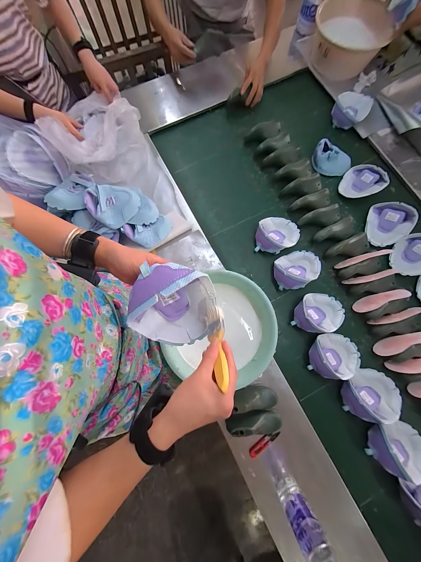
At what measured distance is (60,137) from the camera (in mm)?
567

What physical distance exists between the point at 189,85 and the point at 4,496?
1274 mm

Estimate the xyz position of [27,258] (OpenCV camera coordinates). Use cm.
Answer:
(-17.5, -2.2, 19.3)

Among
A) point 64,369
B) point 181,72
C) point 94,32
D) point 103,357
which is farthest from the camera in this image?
point 94,32

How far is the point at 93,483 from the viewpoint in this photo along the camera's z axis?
24.6 centimetres

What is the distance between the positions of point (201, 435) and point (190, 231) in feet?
3.743

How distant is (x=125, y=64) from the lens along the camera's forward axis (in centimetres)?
85.3

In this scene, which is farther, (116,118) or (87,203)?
(116,118)

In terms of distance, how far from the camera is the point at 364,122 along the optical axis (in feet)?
2.631

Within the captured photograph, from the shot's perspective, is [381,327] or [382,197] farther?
[382,197]

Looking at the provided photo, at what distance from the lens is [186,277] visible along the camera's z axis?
0.308 meters

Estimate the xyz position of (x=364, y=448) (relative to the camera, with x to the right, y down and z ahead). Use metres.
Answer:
(0.445, 0.482, 0.581)

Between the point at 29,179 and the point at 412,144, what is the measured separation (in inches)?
52.96

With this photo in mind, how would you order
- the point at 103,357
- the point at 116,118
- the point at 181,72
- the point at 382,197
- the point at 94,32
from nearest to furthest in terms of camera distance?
the point at 103,357 → the point at 116,118 → the point at 382,197 → the point at 181,72 → the point at 94,32

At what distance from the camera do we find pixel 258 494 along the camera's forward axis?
564mm

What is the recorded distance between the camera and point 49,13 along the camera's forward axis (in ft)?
2.097

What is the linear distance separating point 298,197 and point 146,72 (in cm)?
131.8

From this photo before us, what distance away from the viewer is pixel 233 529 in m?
1.072

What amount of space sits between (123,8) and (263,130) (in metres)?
1.260

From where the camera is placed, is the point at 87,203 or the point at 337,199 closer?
the point at 87,203

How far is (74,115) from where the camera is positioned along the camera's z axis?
0.679 m

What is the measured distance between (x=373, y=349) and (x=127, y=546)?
1567 millimetres

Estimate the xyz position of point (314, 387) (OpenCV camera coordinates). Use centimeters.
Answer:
(32.5, 33.4, 63.2)
